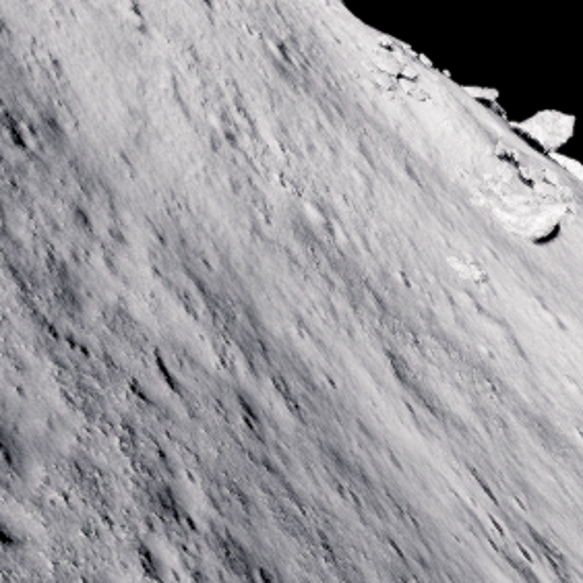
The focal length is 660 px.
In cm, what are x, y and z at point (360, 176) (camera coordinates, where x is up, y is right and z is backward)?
(452, 263, -3081)

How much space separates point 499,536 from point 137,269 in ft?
36.1

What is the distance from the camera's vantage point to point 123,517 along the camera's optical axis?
8062mm

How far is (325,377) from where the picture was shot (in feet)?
54.2

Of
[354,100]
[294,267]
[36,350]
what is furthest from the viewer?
[354,100]

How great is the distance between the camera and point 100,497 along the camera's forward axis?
317 inches

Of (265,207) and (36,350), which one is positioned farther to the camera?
(265,207)

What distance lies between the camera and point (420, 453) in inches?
678

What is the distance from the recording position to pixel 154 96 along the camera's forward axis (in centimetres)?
2114

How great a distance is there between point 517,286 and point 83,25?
74.7 feet

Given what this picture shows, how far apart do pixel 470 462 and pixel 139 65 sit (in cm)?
1545

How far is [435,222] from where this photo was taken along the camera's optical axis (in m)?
33.4

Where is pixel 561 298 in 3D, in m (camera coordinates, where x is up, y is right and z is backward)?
(-0.83, 13.00, -36.69)

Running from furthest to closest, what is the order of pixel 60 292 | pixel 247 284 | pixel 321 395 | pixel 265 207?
1. pixel 265 207
2. pixel 247 284
3. pixel 321 395
4. pixel 60 292

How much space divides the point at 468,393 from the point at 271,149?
1106cm

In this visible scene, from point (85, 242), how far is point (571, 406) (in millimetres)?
21081

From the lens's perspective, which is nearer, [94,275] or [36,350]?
[36,350]

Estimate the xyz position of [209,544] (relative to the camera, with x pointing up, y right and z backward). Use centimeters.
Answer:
(-359, -113, -890)

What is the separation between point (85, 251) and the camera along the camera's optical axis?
1262cm

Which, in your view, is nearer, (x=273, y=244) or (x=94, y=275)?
(x=94, y=275)

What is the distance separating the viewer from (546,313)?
112 ft

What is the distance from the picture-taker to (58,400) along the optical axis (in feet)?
29.3

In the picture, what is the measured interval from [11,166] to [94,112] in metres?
5.04
